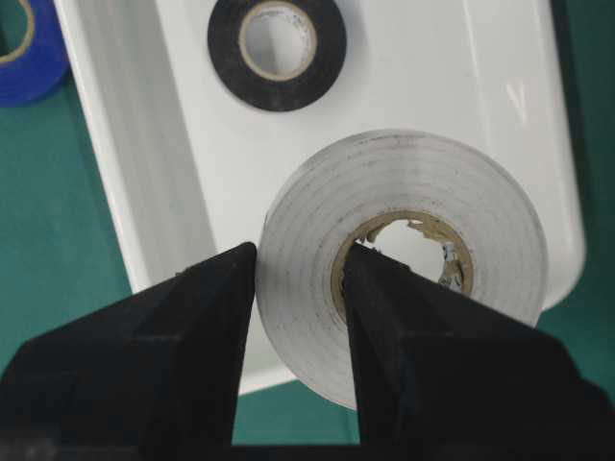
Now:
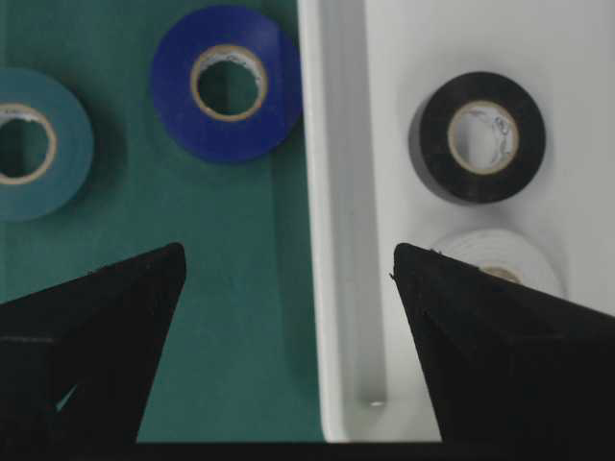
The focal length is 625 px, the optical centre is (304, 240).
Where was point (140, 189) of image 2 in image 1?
out of view
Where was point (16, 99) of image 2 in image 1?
out of view
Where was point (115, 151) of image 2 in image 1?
out of view
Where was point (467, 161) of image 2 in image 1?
[269, 67]
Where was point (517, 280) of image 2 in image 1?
[336, 183]
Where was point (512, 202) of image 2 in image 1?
[329, 100]
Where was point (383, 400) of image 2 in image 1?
hidden
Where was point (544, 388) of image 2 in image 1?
on the gripper
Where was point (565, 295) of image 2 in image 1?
[396, 187]
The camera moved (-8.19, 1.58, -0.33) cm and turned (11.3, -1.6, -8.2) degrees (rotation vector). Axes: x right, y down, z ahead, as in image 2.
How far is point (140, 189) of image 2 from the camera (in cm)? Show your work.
Match in image 1: out of view, so can't triangulate
Depth by eye ≈ 30.4 cm
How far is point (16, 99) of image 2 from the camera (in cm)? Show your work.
Match in image 1: out of view, so can't triangulate
Depth by eye ≈ 27.9 cm
